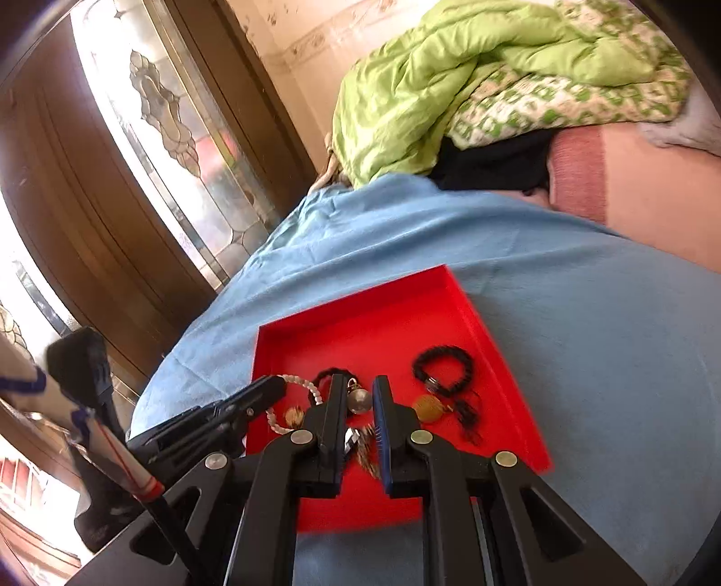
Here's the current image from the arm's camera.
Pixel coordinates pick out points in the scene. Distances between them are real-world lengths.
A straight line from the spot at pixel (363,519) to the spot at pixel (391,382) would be 128 mm long.
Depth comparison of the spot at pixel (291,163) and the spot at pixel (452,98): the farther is the spot at pixel (291,163).
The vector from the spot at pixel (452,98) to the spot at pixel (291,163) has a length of 707 mm.
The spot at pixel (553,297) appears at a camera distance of 252 mm.
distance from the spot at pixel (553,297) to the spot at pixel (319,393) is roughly 273 mm
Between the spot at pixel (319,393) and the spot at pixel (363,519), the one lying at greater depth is the spot at pixel (319,393).
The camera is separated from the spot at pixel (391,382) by 253 mm.
